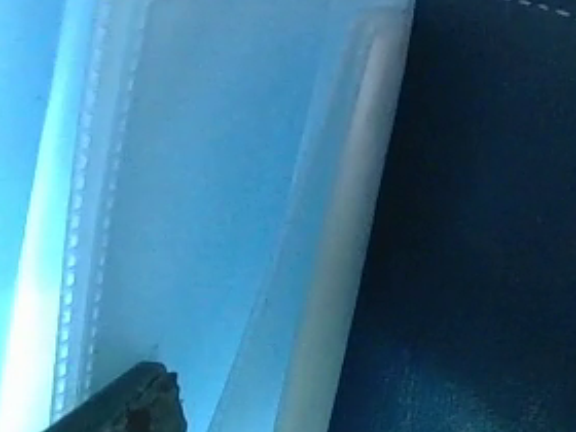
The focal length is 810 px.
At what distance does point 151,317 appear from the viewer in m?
0.096

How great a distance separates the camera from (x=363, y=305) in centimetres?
11.2

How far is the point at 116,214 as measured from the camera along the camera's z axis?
90 mm

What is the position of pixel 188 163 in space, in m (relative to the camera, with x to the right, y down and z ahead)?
(-0.011, -0.006, 0.092)

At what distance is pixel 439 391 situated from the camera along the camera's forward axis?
0.352ft

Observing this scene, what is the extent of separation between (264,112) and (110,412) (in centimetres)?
3.6

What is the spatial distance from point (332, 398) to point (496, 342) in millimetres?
22

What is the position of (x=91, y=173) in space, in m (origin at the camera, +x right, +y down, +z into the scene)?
(-0.021, -0.005, 0.088)

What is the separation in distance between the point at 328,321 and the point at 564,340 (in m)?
0.029

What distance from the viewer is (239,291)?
101mm

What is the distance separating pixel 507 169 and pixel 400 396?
0.034 meters

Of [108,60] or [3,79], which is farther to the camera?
[3,79]

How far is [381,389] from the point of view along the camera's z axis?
112 mm

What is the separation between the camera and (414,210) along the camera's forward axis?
0.106 meters

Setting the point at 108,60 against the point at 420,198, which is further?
the point at 420,198

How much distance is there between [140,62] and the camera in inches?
3.37

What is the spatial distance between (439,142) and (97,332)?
4.7 cm

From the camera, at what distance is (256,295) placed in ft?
0.337

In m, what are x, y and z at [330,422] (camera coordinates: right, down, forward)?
(0.006, 0.029, 0.118)

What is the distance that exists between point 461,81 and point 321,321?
35mm
